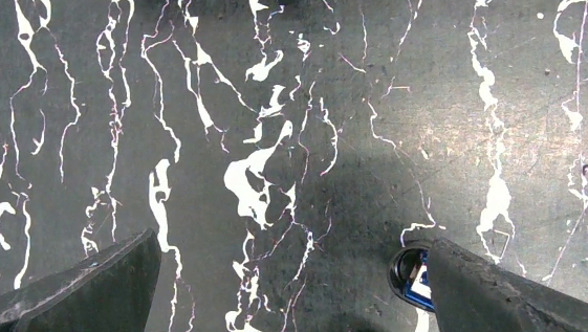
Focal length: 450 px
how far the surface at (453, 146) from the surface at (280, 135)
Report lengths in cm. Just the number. 8.8
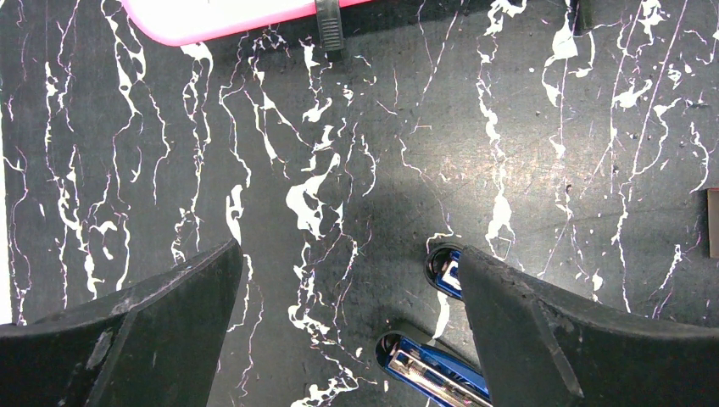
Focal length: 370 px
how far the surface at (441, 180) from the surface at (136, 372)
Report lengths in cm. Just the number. 19.3
